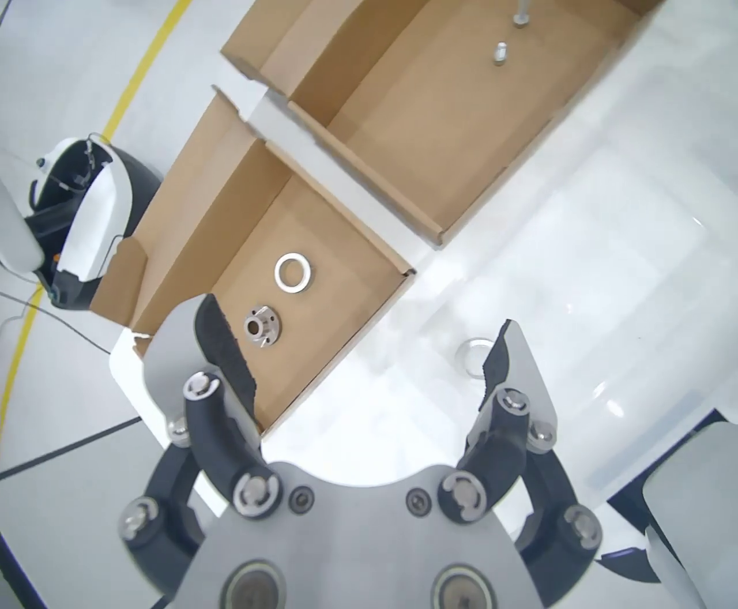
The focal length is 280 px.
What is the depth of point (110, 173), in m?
0.989
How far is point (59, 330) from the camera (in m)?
1.609
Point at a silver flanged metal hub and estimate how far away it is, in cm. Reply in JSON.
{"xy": [262, 326], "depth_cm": 35.3}
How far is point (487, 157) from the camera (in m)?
0.283
